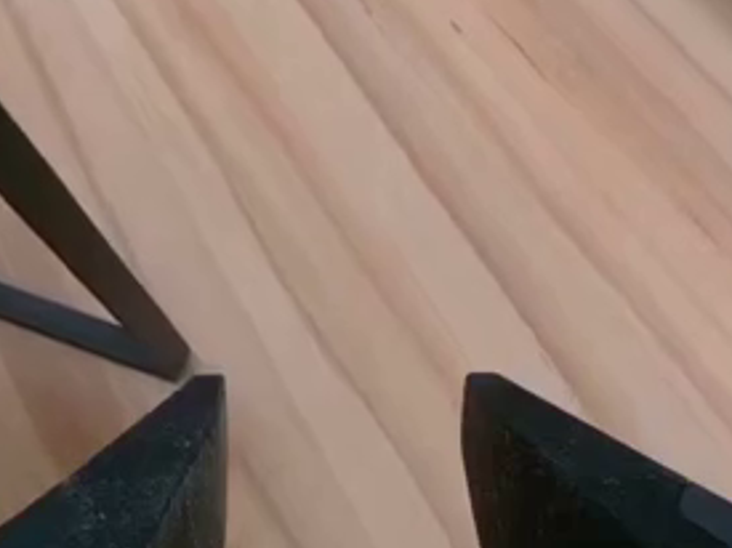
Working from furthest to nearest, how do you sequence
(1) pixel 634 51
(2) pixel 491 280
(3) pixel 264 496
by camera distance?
(1) pixel 634 51 > (2) pixel 491 280 > (3) pixel 264 496

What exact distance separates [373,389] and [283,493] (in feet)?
0.129

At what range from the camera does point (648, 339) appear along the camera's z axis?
0.259 metres

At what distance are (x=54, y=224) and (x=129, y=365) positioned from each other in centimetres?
10.6

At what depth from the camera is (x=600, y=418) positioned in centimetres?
25.0

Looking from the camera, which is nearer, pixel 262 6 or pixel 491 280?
pixel 491 280

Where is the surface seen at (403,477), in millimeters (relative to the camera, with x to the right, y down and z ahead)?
(10, 57, 244)

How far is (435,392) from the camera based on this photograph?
0.254 m

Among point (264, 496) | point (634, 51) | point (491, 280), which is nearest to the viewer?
point (264, 496)

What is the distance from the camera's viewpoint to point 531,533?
0.086 meters

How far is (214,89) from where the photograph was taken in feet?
0.985

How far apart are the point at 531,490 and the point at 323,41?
247 mm

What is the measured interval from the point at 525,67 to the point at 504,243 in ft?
0.220

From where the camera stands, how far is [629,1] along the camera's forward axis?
0.309 meters

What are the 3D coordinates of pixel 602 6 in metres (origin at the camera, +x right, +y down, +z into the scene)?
(0.081, -0.093, 0.308)

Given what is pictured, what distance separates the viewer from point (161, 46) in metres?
0.309

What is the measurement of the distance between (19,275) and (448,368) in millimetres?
141

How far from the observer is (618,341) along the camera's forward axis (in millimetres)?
259

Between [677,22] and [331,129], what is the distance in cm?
12.3

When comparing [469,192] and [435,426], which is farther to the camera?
[469,192]

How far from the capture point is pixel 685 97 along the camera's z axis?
0.957 ft

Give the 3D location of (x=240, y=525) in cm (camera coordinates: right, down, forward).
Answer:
(-3.5, 7.0, 23.9)

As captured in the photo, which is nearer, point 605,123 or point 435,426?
point 435,426
